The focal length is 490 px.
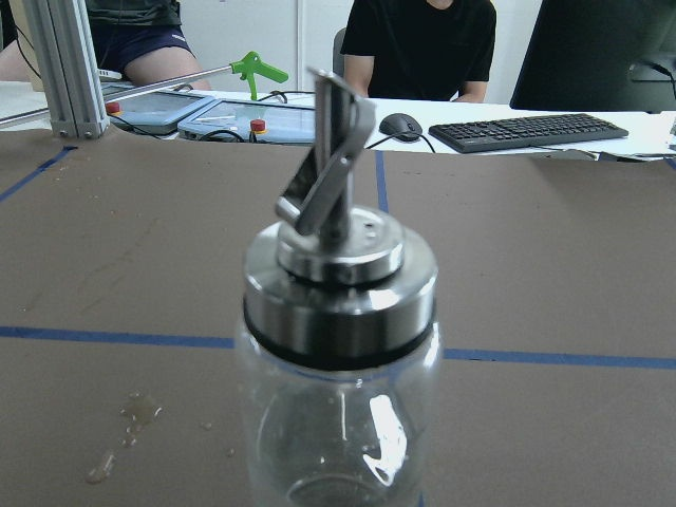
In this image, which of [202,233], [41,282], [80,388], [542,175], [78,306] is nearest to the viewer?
[80,388]

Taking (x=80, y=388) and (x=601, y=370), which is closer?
(x=80, y=388)

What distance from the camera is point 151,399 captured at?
29.2 centimetres

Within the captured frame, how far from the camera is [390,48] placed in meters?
1.502

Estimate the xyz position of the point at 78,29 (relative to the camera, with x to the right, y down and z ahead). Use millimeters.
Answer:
(-311, -266, 581)

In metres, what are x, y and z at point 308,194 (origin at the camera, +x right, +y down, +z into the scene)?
(-0.007, -0.013, 0.112)

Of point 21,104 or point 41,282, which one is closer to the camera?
point 41,282

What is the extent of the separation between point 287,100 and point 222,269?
0.876 meters

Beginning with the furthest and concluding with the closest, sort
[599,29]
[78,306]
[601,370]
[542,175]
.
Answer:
[599,29] → [542,175] → [78,306] → [601,370]

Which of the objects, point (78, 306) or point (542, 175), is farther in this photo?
point (542, 175)

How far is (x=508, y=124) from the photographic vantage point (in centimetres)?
110.7

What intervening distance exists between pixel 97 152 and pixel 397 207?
392 mm

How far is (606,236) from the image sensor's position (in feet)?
1.622

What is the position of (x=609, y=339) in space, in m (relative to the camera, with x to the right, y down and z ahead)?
(0.198, 0.064, 0.357)

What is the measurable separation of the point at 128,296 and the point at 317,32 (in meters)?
2.272

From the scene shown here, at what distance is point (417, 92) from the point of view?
1.558 m

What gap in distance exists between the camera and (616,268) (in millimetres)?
442

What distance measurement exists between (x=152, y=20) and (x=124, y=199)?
1.281m

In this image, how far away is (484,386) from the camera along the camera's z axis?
312 millimetres

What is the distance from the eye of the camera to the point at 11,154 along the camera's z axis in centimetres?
60.8

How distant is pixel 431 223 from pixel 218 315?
24.3 centimetres

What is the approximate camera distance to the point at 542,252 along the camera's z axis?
46.0 cm

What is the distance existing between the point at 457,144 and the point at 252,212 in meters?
0.612
